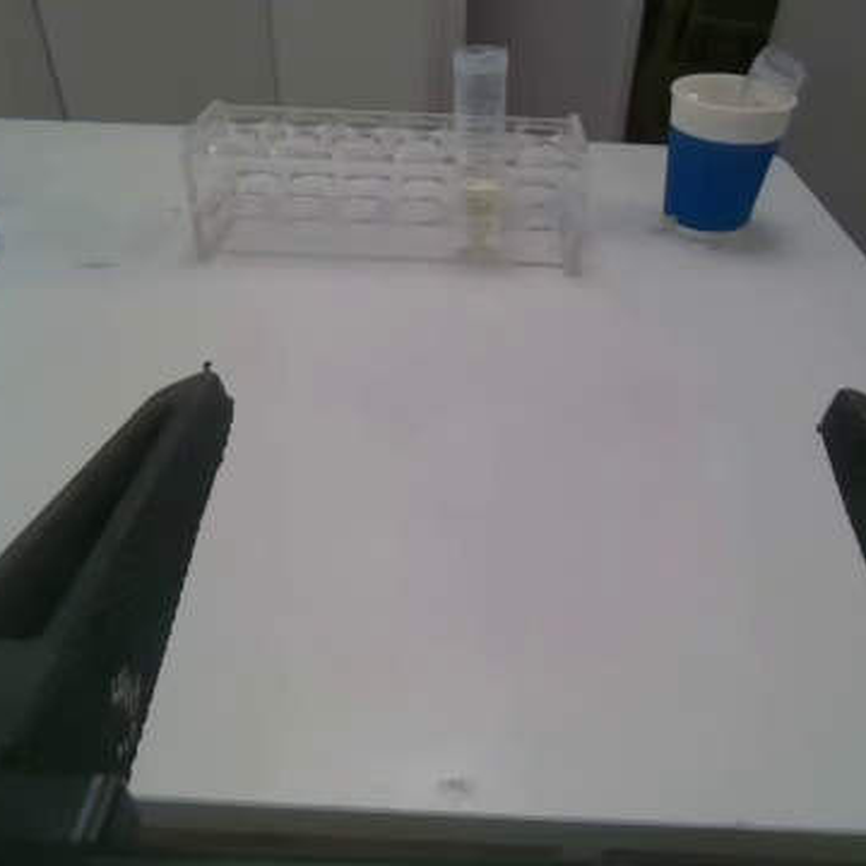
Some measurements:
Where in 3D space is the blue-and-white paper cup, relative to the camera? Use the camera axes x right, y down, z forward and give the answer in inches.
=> 6.4, -7.4, 18.8
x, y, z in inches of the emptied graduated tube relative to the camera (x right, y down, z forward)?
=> 0.4, -8.3, 16.9
